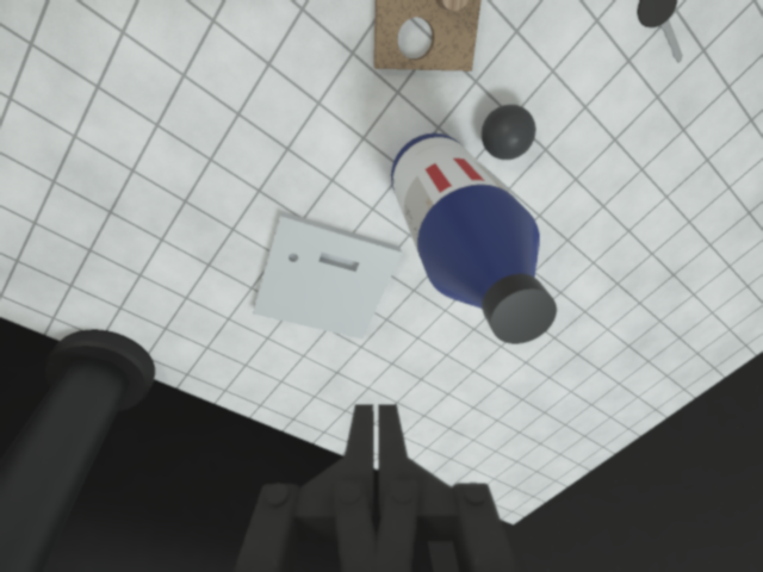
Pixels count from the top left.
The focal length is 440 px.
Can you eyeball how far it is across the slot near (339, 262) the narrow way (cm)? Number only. 1.0
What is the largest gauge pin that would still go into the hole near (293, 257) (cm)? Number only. 0.9
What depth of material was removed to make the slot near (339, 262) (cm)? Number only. 1.0
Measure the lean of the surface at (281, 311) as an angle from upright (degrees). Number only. 90
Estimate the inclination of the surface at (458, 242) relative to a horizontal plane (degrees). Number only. 63
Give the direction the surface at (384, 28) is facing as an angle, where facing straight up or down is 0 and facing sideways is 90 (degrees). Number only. 0
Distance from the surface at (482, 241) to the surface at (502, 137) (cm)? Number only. 13.6
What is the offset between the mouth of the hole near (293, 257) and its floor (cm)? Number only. 0.6
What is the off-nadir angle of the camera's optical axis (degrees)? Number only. 33
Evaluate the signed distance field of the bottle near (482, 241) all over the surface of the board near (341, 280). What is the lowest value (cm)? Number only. 3.6
